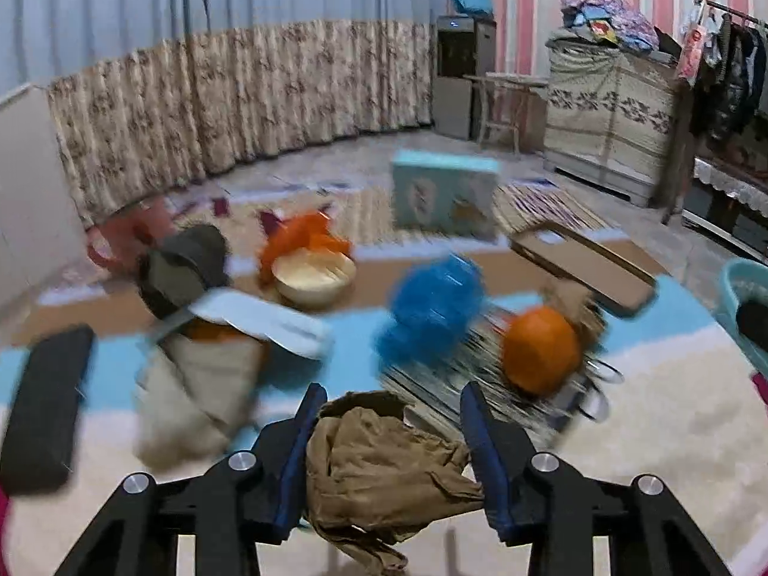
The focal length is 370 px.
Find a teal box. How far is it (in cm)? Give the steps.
Position in the image: (443, 193)
Endpoints: (393, 190), (492, 198)
Size in pixels = √((492 − 393)² + (198 − 190)²) = 99 px
Actual size ≈ 10.3 cm
Distance from the camera = focal length × actual size / size in pixels = 370 × 10.3 / 99 = 38.5 cm
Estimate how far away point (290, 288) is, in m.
0.27
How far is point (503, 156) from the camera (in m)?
2.30
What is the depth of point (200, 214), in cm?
43.2
